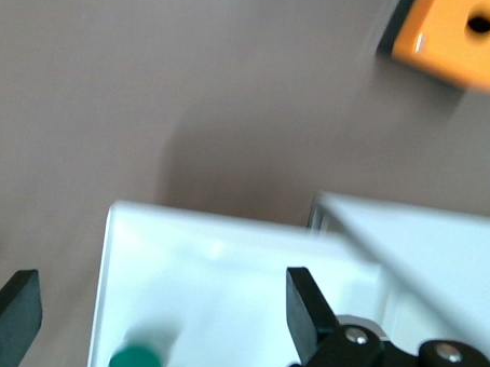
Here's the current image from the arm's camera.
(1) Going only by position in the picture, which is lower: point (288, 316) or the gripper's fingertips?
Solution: Point (288, 316)
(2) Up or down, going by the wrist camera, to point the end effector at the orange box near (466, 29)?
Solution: Up
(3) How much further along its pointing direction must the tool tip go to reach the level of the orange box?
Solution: 6.0 inches
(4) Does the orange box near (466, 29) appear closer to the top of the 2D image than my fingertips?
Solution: Yes
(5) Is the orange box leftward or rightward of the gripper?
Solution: Right
